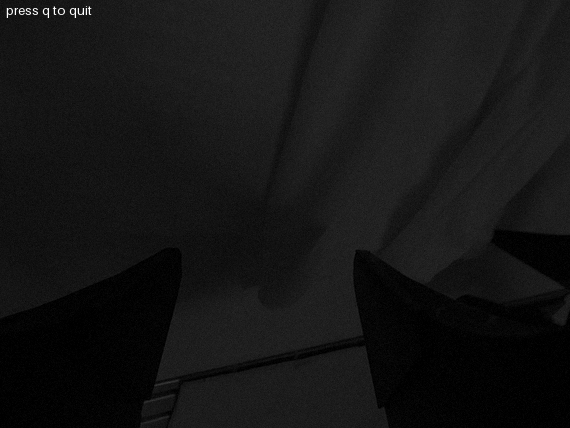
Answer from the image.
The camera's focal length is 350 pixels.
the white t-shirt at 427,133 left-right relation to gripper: Right.
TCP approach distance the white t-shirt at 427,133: 7 centimeters.
